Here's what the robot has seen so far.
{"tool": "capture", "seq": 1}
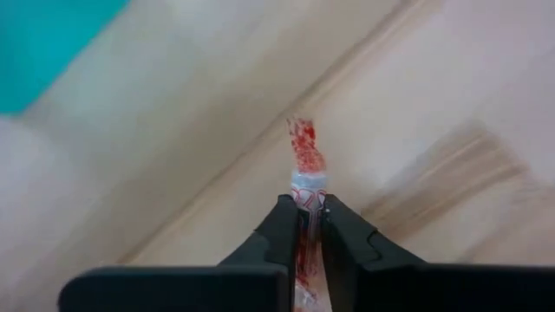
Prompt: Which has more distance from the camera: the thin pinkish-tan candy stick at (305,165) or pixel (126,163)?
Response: Pixel (126,163)

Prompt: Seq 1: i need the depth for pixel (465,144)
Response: 12.0 cm

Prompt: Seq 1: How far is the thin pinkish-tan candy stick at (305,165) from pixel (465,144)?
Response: 7.1 cm

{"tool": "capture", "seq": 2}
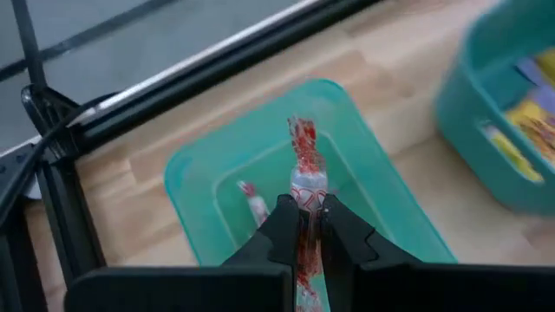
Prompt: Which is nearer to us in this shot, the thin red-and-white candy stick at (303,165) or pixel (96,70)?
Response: The thin red-and-white candy stick at (303,165)

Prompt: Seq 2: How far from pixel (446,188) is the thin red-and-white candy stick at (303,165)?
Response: 16.5 cm

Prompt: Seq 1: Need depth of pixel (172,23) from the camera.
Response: 13.9 cm

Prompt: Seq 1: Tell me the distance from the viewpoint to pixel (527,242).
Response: 11.6 cm

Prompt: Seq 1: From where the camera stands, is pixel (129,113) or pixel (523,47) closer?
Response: Pixel (523,47)

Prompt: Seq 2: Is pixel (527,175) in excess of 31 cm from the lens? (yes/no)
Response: No

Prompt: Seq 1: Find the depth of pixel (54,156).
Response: 14.9 cm

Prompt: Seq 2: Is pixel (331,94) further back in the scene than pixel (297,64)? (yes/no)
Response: No

